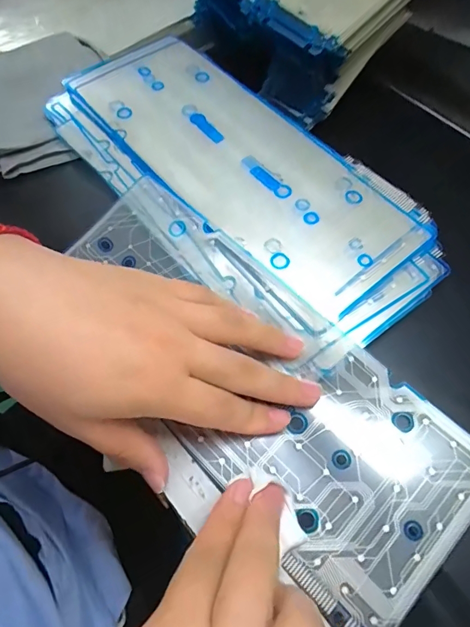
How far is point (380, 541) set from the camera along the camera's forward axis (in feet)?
0.66

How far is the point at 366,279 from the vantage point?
0.25 meters

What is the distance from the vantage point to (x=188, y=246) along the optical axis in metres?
0.27

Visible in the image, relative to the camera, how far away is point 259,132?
0.32 meters

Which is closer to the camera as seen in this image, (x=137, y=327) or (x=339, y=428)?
(x=137, y=327)

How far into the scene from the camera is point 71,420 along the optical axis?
0.616 ft

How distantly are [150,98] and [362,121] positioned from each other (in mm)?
194

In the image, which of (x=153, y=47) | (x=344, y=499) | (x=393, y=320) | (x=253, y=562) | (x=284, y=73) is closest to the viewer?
(x=253, y=562)

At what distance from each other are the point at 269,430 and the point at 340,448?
4.0 cm

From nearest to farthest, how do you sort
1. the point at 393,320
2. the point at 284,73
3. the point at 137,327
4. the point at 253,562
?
the point at 253,562
the point at 137,327
the point at 393,320
the point at 284,73

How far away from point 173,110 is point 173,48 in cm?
8.2

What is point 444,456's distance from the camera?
8.41 inches

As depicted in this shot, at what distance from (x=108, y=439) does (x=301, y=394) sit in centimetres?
10.4

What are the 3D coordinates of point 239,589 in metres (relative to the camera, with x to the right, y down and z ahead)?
(0.002, 0.106, 0.158)

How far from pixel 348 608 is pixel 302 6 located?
364 millimetres

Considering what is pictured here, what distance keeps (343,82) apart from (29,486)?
0.45m

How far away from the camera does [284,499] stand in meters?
0.21

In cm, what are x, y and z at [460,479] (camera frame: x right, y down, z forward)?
(11.5, 8.4, 20.9)

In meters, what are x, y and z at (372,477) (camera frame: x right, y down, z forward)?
(0.072, 0.086, 0.215)

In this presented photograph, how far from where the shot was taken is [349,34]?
11.04 inches

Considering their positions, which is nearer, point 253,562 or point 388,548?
point 253,562

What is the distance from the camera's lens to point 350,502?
8.29 inches
